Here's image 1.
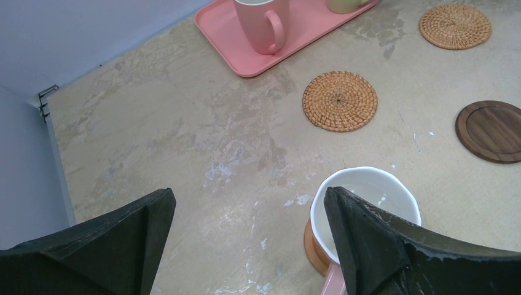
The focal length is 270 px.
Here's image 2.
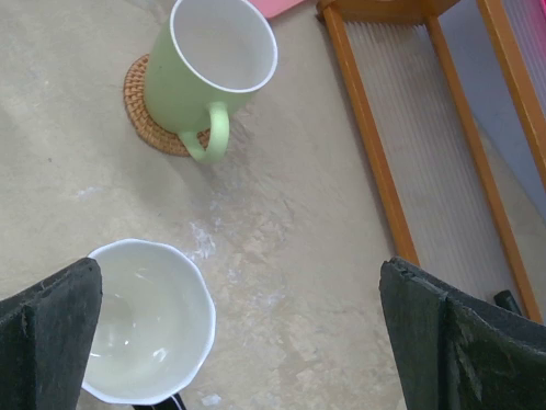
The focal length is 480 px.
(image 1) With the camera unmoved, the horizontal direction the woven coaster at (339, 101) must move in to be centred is left.
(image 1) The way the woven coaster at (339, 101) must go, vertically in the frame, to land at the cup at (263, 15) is up.
